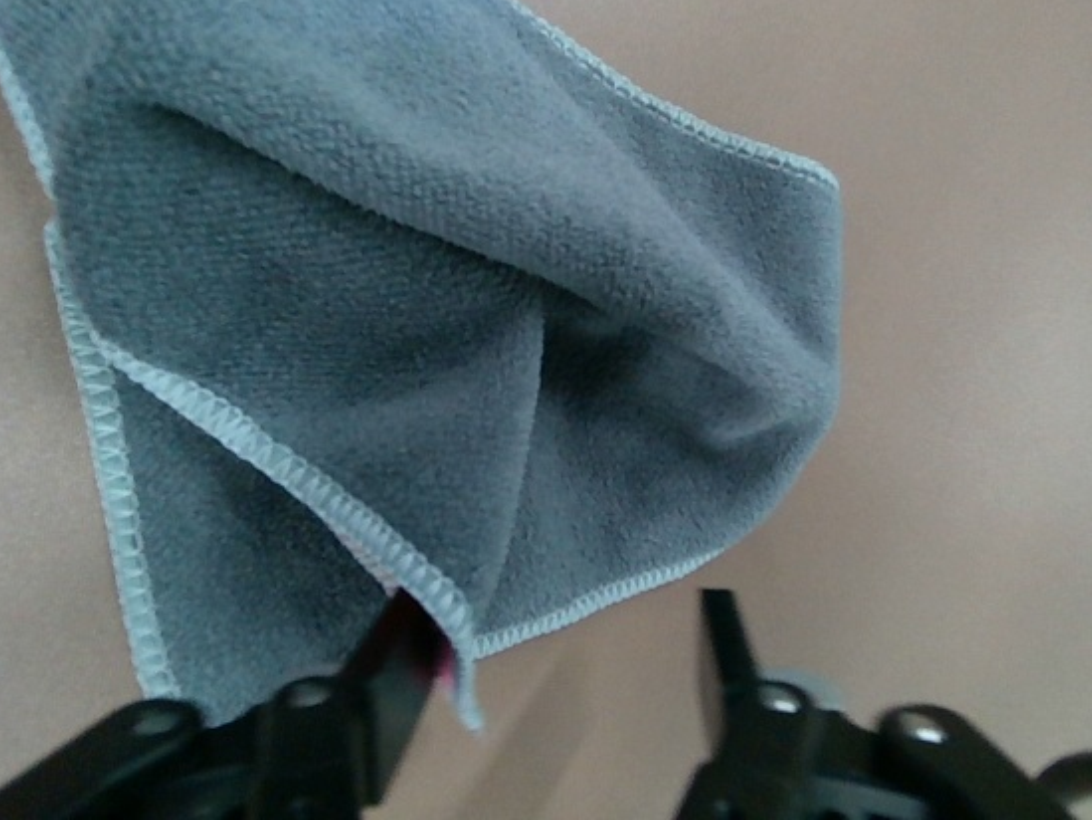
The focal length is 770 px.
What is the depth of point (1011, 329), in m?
0.267
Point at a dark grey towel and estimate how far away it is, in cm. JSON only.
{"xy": [420, 301], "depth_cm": 14.2}
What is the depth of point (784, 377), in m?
0.185
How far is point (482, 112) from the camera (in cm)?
14.6
